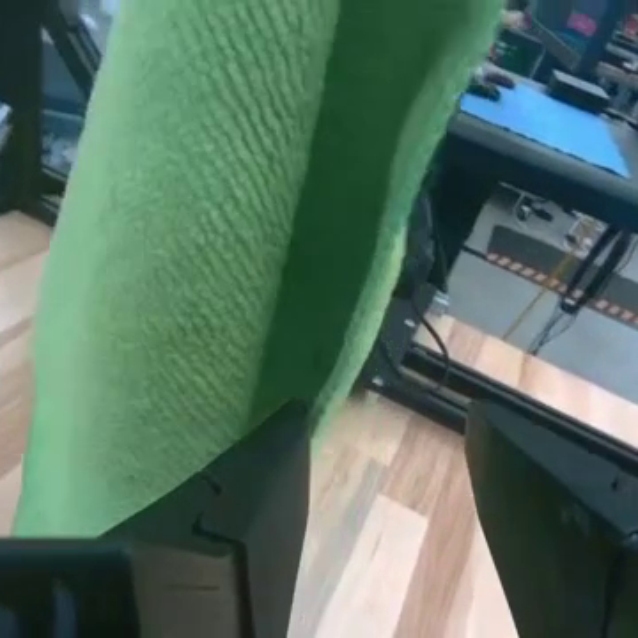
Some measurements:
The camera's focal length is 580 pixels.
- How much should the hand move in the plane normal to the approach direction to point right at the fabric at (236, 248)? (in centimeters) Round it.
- It's 3 cm to the left and 3 cm up.
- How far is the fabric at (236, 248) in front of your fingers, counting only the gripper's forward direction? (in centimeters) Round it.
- About 1 cm.
